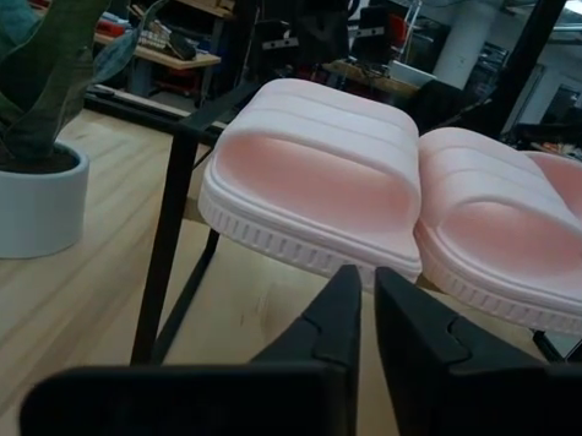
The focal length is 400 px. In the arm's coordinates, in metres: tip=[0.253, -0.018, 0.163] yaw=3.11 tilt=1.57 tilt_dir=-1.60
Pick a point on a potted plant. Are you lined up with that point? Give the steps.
Potted plant: at (22, 63)
Spot straight below the gripper: below the image
Offset right in the image ≈ -0.228 m
Offset up in the image ≈ 0.187 m
Image right, in the arm's axes = (cos(yaw), sin(yaw)) = (cos(3.11), sin(3.11)) = (-1.000, 0.032)
Image up, in the arm's axes = (-sin(yaw), cos(yaw)) = (-0.032, -1.000)
Move = offset right × image right + offset up × image up = -0.228 × (-1.000, 0.032) + 0.187 × (-0.032, -1.000) = (0.222, -0.194) m
New position = tip + move = (0.253, -0.018) + (0.222, -0.194) = (0.475, -0.212) m
Distance to move = √(0.222² + (-0.194)²) = 0.295 m
Lined up (within 0.02 m)? 0.295 ≥ 0.02, so no
